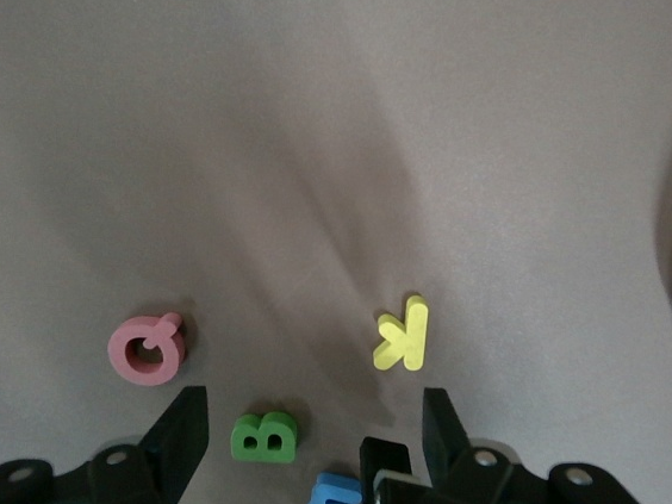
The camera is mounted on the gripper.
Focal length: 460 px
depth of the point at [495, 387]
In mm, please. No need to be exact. It's 218 mm away.
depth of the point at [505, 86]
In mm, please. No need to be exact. It's 172 mm away.
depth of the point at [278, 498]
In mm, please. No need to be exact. It's 246 mm away.
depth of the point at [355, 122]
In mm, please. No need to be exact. It's 179 mm away.
